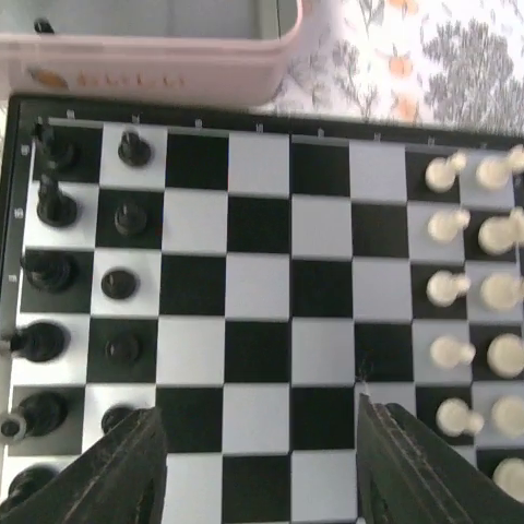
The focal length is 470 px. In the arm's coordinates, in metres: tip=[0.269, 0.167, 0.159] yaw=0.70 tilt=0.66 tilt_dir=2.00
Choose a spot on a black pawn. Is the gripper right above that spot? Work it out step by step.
Black pawn: pixel (135, 153)
Where the gripper would land: (220, 388)
Offset right in the image ≈ -0.043 m
Offset up in the image ≈ 0.112 m
Image right, in the arm's axes = (cos(yaw), sin(yaw)) = (cos(0.70), sin(0.70)) = (0.765, 0.644)
Image up, in the arm's axes = (-sin(yaw), cos(yaw)) = (-0.644, 0.765)
Move = offset right × image right + offset up × image up = -0.043 × (0.765, 0.644) + 0.112 × (-0.644, 0.765) = (-0.105, 0.058) m
Target = tip + move = (0.269, 0.167) + (-0.105, 0.058) = (0.164, 0.225) m
Length of the move = √((-0.105)² + 0.058²) = 0.120 m
Lined up (within 0.02 m)? 0.120 ≥ 0.02, so no
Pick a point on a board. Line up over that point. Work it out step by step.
Board: pixel (284, 257)
Where the gripper would land: (220, 388)
Offset right in the image ≈ 0.032 m
Offset up in the image ≈ 0.064 m
Image right, in the arm's axes = (cos(yaw), sin(yaw)) = (cos(0.70), sin(0.70)) = (0.765, 0.644)
Image up, in the arm's axes = (-sin(yaw), cos(yaw)) = (-0.644, 0.765)
Move = offset right × image right + offset up × image up = 0.032 × (0.765, 0.644) + 0.064 × (-0.644, 0.765) = (-0.017, 0.070) m
Target = tip + move = (0.269, 0.167) + (-0.017, 0.070) = (0.252, 0.237) m
Length of the move = √((-0.017)² + 0.070²) = 0.072 m
Lined up before the move (within 0.02 m)? 0.072 ≥ 0.02, so no
